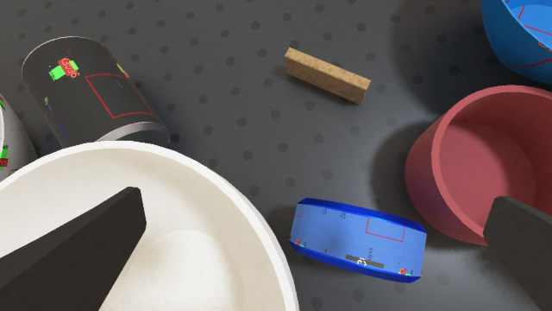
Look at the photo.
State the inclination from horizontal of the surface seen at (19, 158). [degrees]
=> 60
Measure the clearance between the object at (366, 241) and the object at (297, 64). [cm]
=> 9.6
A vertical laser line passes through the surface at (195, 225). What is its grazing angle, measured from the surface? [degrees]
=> 47
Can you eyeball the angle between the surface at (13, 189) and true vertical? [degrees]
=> 1
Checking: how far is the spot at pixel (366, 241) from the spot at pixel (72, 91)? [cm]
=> 22.9
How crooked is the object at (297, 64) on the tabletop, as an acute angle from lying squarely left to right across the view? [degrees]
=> 28
